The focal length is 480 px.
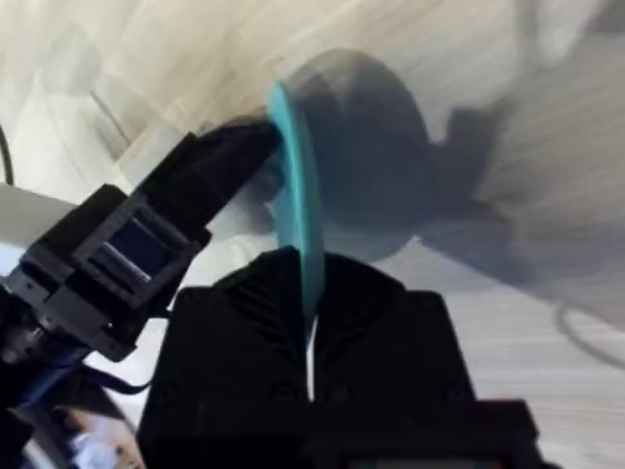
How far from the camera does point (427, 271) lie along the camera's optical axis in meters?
0.23

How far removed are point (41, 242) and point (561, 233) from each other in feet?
0.70

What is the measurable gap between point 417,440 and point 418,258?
0.14 meters

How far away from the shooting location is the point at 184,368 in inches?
4.67

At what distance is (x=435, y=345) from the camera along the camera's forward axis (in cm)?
12.8

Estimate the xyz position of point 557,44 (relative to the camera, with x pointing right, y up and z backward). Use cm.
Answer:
(7.5, 5.8, -14.6)

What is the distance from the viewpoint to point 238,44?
223 mm

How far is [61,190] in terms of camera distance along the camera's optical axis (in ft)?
1.53

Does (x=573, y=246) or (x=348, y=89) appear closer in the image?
(x=573, y=246)

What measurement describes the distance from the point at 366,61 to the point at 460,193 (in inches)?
2.58

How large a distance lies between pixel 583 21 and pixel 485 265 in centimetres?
10.3

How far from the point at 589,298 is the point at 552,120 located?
0.247 feet

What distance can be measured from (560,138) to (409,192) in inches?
2.61

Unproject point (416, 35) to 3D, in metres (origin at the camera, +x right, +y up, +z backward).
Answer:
(0.037, 0.072, -0.171)

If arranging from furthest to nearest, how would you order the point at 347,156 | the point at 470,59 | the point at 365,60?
the point at 347,156 > the point at 365,60 > the point at 470,59

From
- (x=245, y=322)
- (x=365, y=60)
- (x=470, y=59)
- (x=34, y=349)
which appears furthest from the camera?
(x=34, y=349)

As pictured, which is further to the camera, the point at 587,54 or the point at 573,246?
the point at 573,246

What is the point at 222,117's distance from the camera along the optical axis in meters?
0.26

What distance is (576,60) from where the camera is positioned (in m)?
0.14

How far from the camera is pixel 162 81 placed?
27.4 cm

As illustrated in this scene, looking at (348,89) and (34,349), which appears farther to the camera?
(34,349)

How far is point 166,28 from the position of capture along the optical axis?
0.813 feet

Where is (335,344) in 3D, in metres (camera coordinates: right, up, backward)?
(0.006, -0.030, -0.130)
